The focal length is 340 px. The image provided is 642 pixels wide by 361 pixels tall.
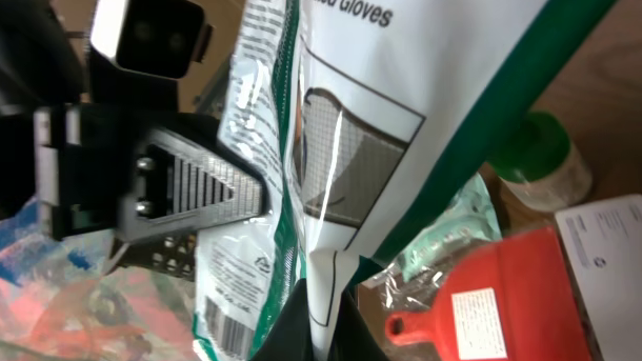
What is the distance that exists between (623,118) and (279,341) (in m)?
0.423

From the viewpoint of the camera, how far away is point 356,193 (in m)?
0.079

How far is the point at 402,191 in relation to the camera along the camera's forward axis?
0.077 m

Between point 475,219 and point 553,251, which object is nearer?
point 553,251

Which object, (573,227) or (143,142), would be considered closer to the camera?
(143,142)

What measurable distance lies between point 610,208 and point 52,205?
1.335ft

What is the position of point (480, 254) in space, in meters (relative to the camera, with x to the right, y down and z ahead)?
(0.165, 0.076, 0.354)

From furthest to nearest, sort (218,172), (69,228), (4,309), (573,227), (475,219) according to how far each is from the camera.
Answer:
(4,309)
(475,219)
(573,227)
(69,228)
(218,172)

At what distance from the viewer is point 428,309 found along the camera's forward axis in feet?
1.202

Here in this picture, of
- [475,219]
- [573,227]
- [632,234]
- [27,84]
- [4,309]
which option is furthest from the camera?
[4,309]

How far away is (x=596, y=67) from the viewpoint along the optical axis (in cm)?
39.1

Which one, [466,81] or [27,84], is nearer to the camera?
[466,81]

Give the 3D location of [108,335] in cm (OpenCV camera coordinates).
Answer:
(-62.4, 45.5, 98.2)

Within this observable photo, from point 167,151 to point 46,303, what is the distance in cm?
105.8

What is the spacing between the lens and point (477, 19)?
2.51 inches

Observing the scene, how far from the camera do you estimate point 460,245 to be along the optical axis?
370 millimetres

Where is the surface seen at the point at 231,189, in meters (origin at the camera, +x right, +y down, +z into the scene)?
(-0.036, 0.004, 0.136)

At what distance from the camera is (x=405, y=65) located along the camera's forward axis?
0.071 m

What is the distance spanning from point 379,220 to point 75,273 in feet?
3.554

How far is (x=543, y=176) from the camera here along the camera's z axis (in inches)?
11.79

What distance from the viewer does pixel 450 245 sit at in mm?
376

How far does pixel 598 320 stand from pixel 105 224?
0.344 metres

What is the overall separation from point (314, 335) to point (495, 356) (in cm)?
29.5
